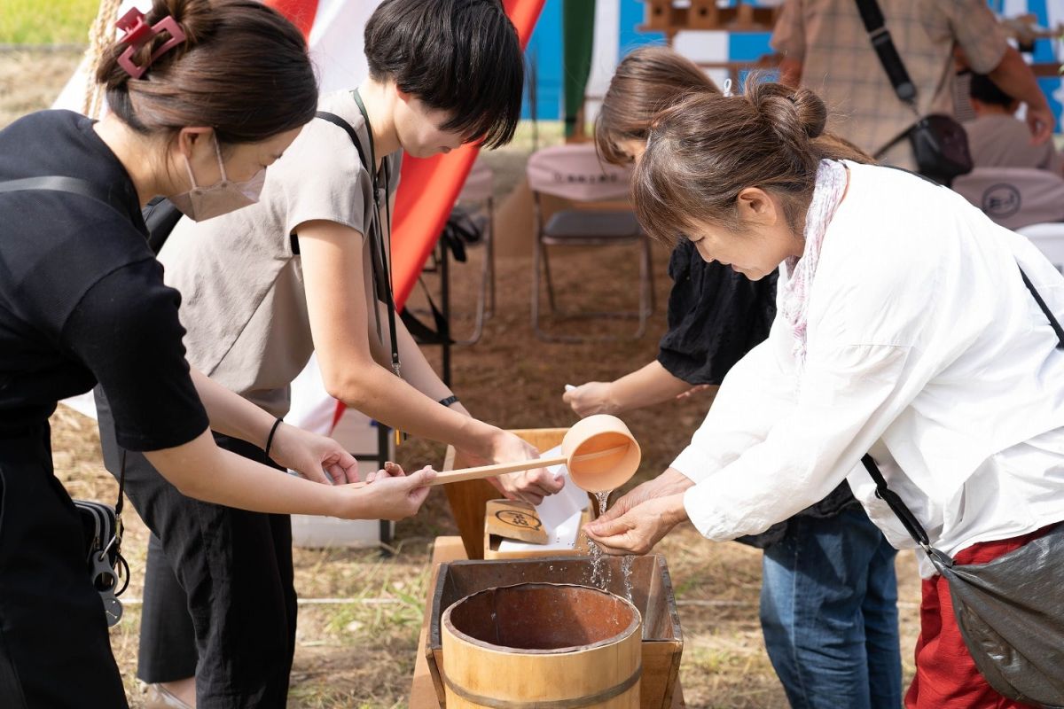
1. Am I right that the red hair clip at pixel column 144, row 37 is wider than 0.16ft? Yes or no?
Yes.
2. What's the distance from my viewpoint to the white paper at pixel column 555, row 515 in feet?
About 9ft.
3. Tell me which of the wooden ladle at pixel column 580, row 454 and the red hair clip at pixel column 144, row 37 sits nearer to the lens.
The red hair clip.
